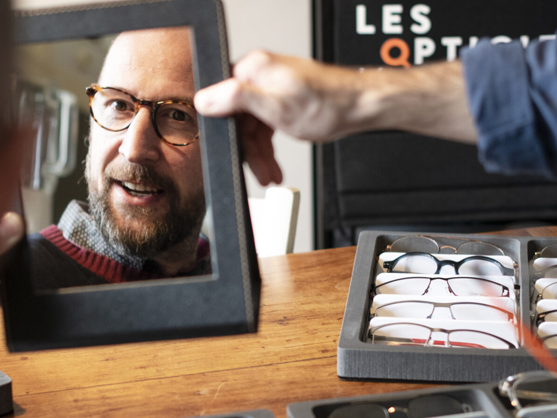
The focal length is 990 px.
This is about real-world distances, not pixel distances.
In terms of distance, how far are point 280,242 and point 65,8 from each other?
3.75 ft

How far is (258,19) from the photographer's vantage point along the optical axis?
3822 mm

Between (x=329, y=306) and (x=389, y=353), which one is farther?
(x=329, y=306)

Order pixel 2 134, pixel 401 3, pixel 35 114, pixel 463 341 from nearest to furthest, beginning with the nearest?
pixel 2 134 → pixel 35 114 → pixel 463 341 → pixel 401 3

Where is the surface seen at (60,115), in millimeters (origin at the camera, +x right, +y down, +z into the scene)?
(-279, -120, 1262)

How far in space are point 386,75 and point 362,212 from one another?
140 centimetres

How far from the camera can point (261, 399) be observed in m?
1.40

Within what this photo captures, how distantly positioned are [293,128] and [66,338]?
1.40 ft

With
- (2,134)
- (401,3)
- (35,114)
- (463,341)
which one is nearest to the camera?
(2,134)

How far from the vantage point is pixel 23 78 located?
4.10 feet

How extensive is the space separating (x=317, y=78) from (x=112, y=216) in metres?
0.35

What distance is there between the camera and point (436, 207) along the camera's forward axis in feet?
9.40

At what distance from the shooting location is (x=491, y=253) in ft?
5.80

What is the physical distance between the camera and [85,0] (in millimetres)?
3684

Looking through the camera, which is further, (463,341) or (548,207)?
(548,207)

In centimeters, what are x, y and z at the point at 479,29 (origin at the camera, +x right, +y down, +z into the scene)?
(53, -48, 271)

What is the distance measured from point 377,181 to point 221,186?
1588mm

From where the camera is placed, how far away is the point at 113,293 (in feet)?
4.18

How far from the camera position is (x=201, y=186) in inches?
50.4

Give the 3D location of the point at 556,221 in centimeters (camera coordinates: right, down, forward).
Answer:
(82, 4, 298)

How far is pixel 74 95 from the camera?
126cm

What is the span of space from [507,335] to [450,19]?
138cm
